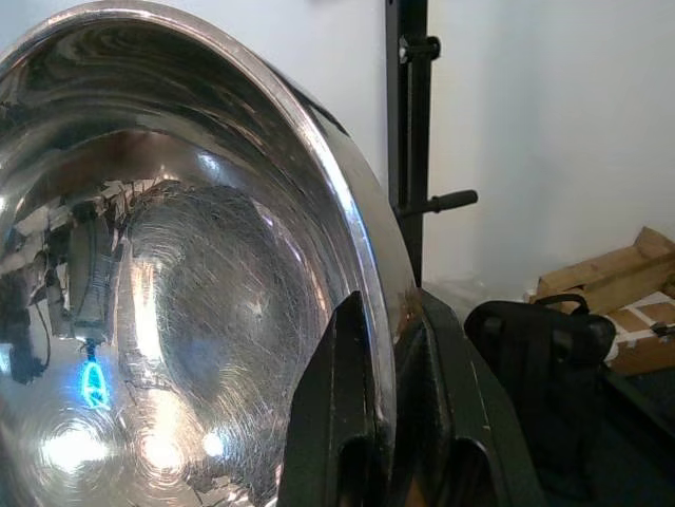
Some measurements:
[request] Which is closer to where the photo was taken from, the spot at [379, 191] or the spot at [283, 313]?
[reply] The spot at [379, 191]
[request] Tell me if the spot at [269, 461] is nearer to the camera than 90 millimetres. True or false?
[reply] False
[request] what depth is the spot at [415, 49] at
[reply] 601 millimetres
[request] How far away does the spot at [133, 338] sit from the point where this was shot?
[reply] 149 millimetres
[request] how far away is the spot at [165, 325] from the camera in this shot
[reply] 143 millimetres
